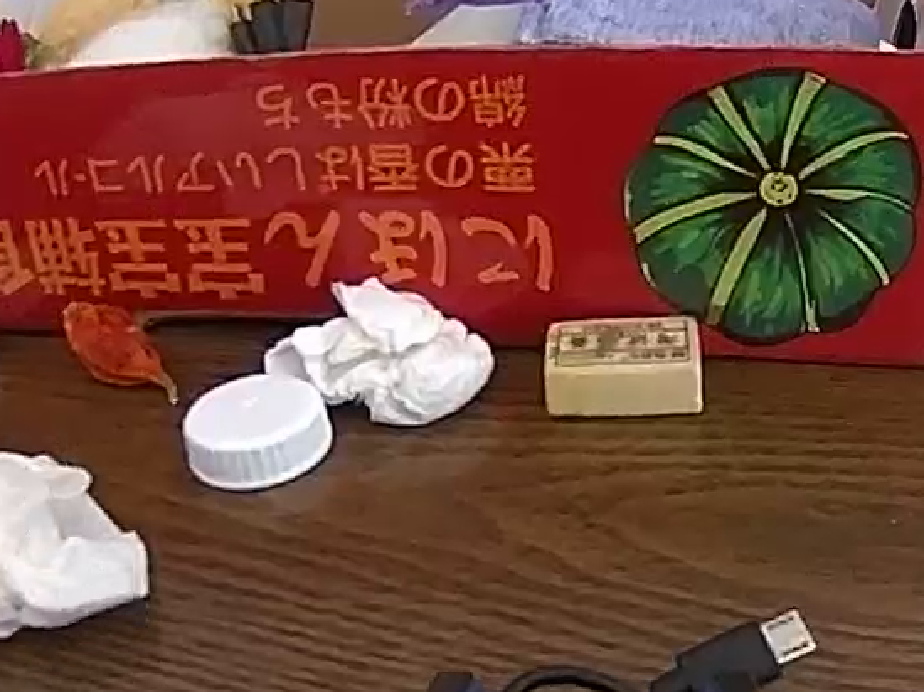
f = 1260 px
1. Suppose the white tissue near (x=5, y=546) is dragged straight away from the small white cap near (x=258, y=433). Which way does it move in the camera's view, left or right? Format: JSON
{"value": "left"}
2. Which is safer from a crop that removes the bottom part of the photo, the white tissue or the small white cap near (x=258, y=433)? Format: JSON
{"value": "the small white cap"}
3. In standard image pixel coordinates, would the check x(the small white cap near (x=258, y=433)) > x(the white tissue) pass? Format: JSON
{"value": "yes"}
